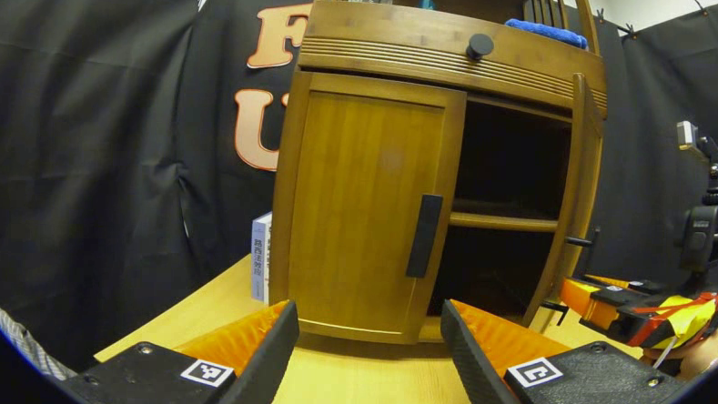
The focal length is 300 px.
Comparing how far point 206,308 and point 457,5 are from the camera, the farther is point 457,5.
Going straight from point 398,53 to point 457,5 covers 63.9 centimeters.
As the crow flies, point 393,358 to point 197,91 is 123.0 centimeters.
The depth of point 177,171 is 104.7 centimeters.
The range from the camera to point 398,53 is 36.5 centimeters.
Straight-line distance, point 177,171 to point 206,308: 72.7 centimeters.
